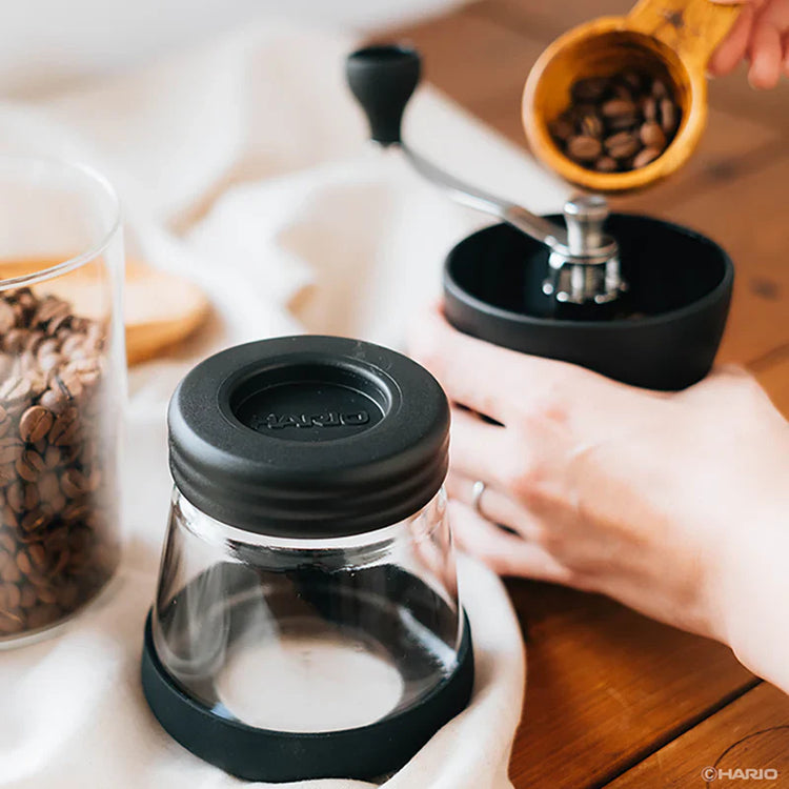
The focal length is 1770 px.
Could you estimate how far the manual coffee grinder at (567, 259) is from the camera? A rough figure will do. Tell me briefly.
The manual coffee grinder at (567, 259) has a depth from the camera of 0.57 metres.
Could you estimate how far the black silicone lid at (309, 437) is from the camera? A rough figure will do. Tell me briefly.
The black silicone lid at (309, 437) has a depth from the camera of 0.46 metres.
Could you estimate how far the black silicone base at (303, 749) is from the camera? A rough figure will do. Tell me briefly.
The black silicone base at (303, 749) has a depth from the camera of 0.48 metres.
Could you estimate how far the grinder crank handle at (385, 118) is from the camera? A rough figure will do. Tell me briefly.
The grinder crank handle at (385, 118) has a depth from the camera of 0.61 metres.
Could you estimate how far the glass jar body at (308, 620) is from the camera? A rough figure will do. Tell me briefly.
The glass jar body at (308, 620) has a depth from the camera of 0.49 metres.
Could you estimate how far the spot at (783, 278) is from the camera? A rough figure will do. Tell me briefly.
The spot at (783, 278) has a depth from the camera of 0.74 metres.
